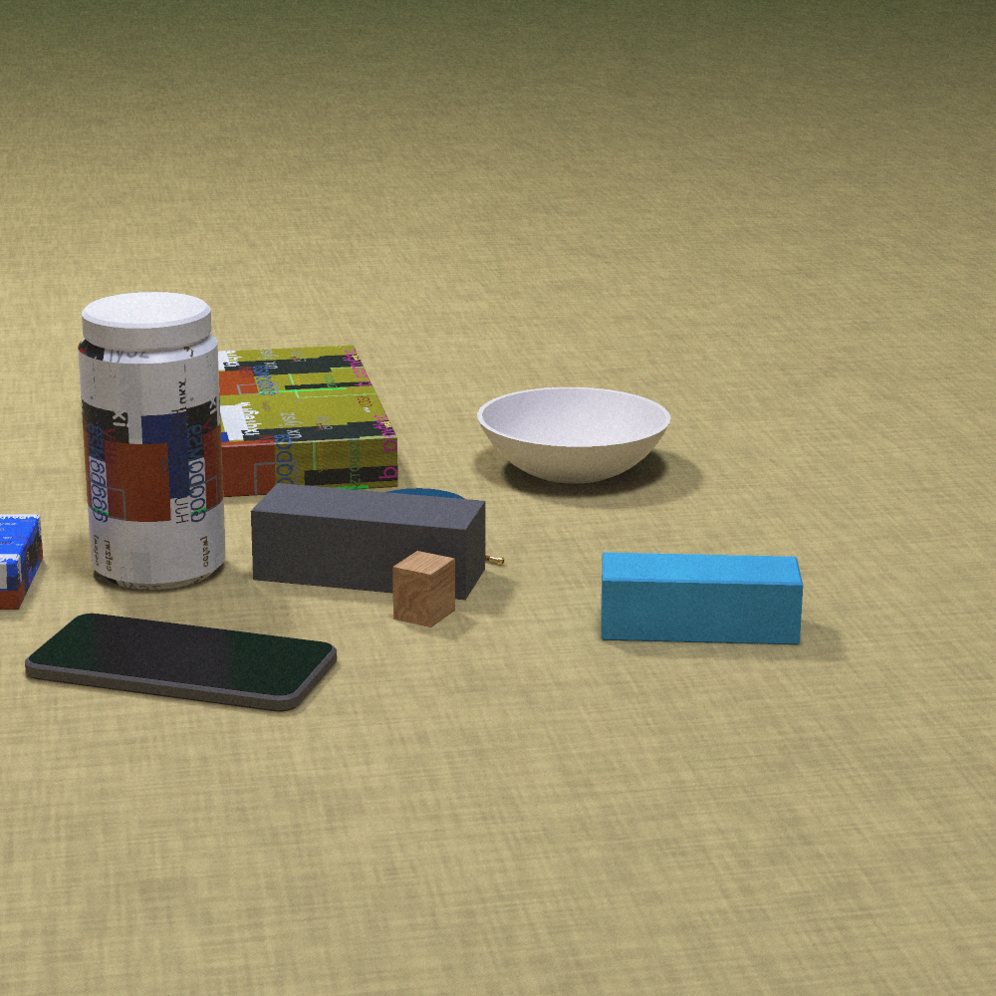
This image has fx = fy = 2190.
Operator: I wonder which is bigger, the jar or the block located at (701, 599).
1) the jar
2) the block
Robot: 1)
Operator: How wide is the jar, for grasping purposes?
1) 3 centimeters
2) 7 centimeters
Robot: 2)
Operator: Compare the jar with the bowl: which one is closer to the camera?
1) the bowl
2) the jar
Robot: 2)
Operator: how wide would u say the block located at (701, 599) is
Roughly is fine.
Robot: 5 centimeters
